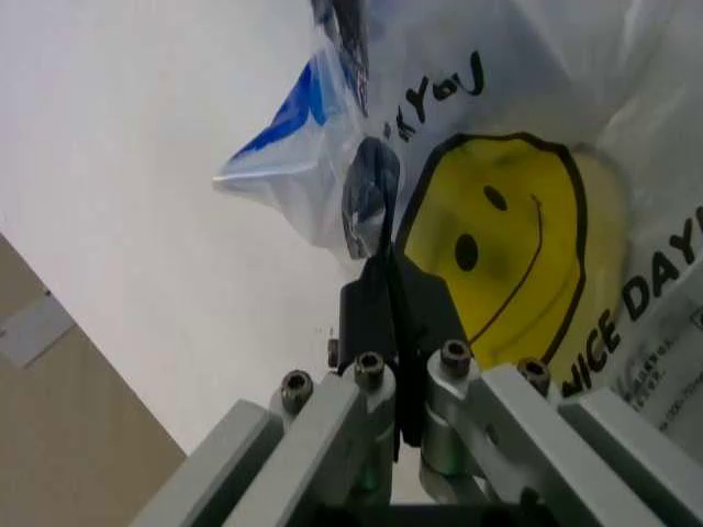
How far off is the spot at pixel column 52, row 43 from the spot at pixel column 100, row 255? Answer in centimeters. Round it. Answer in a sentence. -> The segment joining the spot at pixel column 100, row 255 and the spot at pixel column 52, row 43 has a length of 25 centimeters.
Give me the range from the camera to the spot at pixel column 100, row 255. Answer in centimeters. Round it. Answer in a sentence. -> Seen from the camera, the spot at pixel column 100, row 255 lies at a depth of 60 centimeters.
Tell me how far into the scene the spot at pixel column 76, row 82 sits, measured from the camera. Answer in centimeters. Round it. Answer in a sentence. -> From the viewpoint of this photo, the spot at pixel column 76, row 82 is 46 centimeters away.
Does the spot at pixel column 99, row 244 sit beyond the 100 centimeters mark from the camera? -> no
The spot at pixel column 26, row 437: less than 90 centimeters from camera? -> no
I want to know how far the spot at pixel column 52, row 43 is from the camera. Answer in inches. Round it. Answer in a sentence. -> The distance from the camera to the spot at pixel column 52, row 43 is 18 inches.
